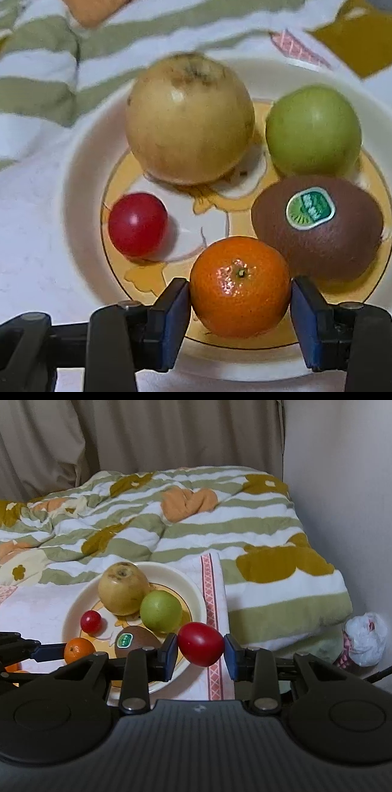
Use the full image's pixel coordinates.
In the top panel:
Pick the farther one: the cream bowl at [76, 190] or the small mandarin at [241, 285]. the cream bowl
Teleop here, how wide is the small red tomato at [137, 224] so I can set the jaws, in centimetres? 3.1 centimeters
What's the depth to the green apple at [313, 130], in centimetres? 21.9 centimeters
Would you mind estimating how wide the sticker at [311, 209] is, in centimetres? 2.2 centimeters
